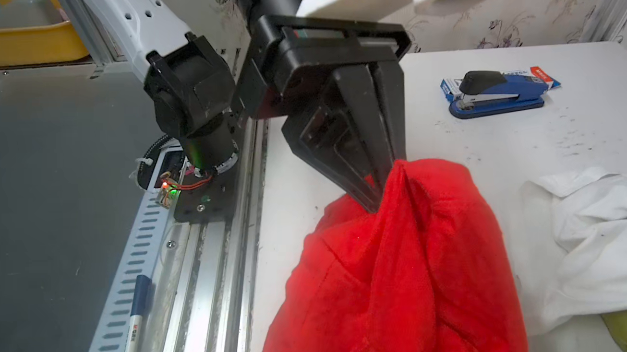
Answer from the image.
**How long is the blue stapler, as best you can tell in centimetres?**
About 14.0 cm

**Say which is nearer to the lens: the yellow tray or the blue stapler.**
The blue stapler

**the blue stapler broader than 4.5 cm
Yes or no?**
Yes

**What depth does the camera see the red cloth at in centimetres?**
About 14.8 cm

